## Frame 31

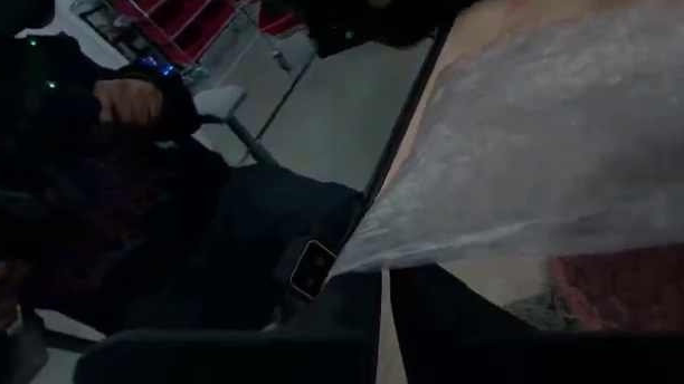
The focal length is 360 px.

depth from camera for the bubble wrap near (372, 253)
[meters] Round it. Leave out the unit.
0.1
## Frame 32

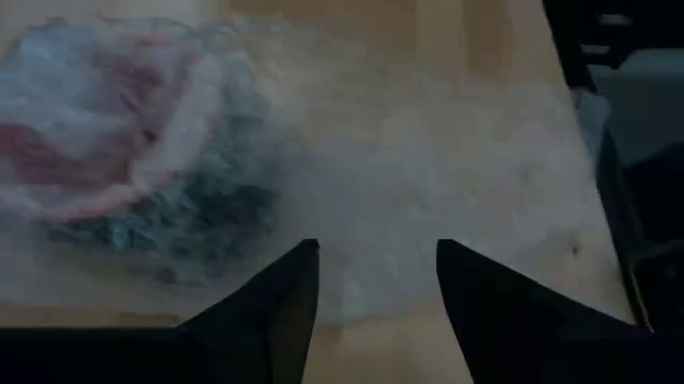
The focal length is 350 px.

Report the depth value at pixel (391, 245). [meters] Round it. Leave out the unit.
0.2
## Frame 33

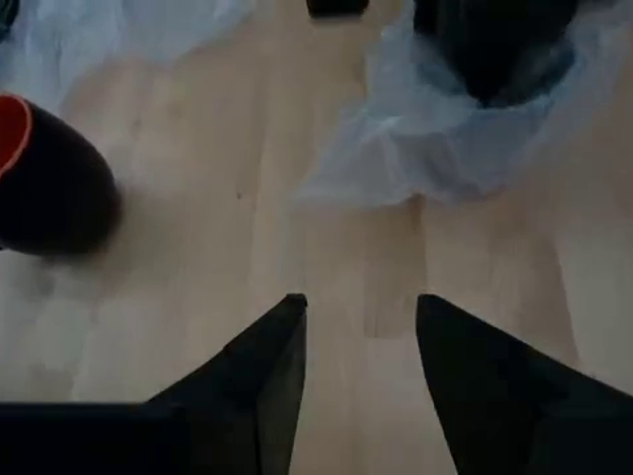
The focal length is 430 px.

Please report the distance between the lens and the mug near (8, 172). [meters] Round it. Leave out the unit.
0.3
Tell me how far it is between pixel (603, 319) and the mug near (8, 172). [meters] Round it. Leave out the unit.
0.4
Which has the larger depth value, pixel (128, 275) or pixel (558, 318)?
pixel (128, 275)
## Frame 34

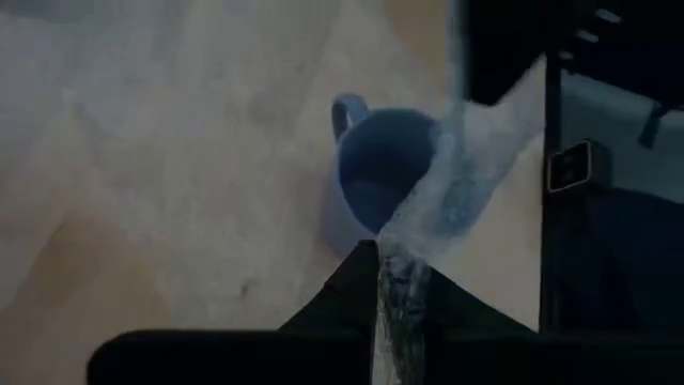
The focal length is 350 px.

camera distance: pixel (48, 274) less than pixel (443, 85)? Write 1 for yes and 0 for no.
1
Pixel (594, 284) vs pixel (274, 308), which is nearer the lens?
pixel (274, 308)
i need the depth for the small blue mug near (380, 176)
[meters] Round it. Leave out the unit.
0.3
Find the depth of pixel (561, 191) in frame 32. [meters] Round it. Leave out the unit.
0.2
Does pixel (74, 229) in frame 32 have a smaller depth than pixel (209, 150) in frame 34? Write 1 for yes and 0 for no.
1
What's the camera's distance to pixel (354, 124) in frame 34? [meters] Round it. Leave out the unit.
0.2
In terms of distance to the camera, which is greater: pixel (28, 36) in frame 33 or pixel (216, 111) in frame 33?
pixel (28, 36) in frame 33
